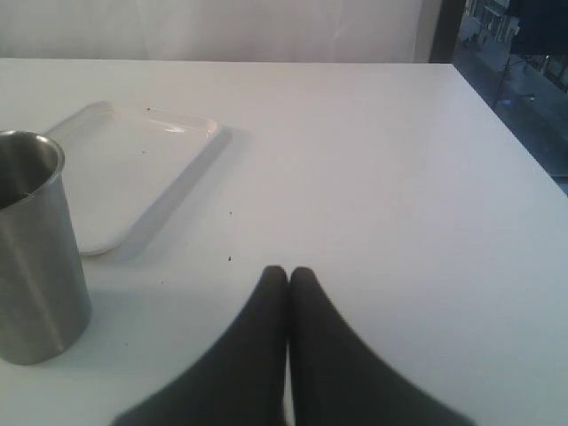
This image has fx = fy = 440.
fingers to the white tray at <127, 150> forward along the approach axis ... 0.38 metres
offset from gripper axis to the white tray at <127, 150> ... 0.17 metres left / 0.05 metres down
